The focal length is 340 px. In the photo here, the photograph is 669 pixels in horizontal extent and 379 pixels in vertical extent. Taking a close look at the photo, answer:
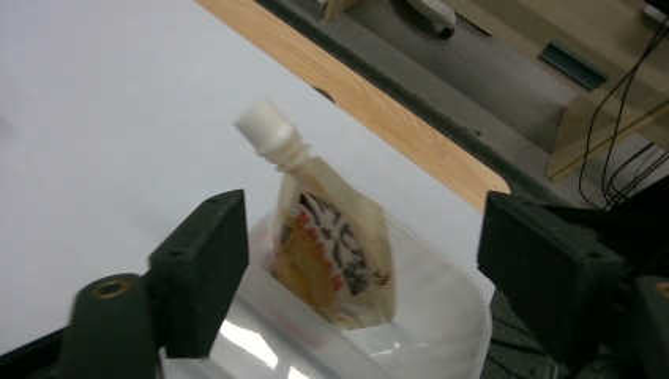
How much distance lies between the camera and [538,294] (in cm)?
7.6

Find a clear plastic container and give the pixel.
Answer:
(442, 315)

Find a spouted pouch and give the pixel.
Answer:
[332, 253]

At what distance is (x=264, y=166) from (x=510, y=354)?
101.1 centimetres

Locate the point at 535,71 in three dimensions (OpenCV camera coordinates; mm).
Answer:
(1068, -619, 1800)

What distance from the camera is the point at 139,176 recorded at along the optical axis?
0.267 meters

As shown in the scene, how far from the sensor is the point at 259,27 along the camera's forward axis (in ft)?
1.406

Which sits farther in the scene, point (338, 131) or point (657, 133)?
point (657, 133)

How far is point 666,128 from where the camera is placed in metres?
1.086

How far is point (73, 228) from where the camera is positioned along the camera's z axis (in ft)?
0.771

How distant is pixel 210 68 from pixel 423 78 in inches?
51.20

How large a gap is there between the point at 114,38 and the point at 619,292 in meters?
0.412

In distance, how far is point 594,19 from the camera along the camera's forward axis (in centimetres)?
101.2

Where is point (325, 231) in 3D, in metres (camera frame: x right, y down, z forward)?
(-0.004, 0.019, 0.152)

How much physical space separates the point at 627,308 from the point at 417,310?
0.184 m

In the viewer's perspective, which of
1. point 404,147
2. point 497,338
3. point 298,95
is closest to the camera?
point 298,95

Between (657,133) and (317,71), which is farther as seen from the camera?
(657,133)

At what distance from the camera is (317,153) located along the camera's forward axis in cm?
32.9

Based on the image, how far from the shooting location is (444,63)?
1.586 m
